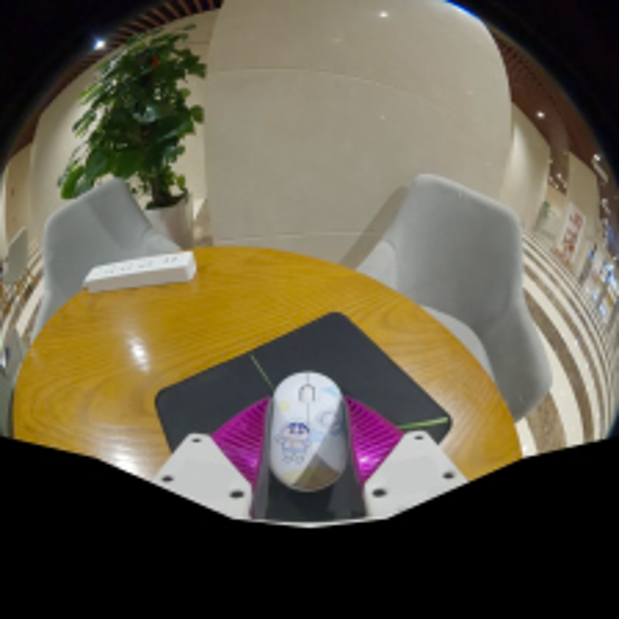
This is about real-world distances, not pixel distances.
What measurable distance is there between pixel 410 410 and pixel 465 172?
1.11 m

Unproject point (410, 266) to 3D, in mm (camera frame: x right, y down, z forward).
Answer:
(343, -144, 771)

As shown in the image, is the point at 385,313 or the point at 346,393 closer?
the point at 346,393

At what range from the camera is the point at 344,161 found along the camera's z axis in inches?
27.62

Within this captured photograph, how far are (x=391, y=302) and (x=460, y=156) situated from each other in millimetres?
944

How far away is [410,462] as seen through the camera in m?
0.07

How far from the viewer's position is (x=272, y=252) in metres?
0.41

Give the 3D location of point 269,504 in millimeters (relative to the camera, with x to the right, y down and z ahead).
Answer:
(-33, 157, 143)

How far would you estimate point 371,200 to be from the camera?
2.707 ft

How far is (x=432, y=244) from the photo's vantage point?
2.422 ft

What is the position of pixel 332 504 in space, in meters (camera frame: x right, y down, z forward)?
(0.019, 0.159, 0.146)

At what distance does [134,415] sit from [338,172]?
0.84 m

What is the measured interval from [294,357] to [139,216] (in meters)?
0.93

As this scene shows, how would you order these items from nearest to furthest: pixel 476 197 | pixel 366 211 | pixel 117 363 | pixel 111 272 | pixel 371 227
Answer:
1. pixel 117 363
2. pixel 111 272
3. pixel 476 197
4. pixel 366 211
5. pixel 371 227

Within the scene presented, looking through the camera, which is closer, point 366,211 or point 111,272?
point 111,272

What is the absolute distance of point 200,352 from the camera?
0.817 feet

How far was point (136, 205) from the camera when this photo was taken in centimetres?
73.0

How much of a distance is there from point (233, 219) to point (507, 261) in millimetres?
990

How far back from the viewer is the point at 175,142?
785 mm

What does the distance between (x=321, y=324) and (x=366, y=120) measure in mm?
738

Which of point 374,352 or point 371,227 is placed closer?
point 374,352

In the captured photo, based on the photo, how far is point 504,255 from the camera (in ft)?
2.11

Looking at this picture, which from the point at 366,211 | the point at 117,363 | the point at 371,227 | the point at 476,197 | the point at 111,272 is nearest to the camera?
the point at 117,363
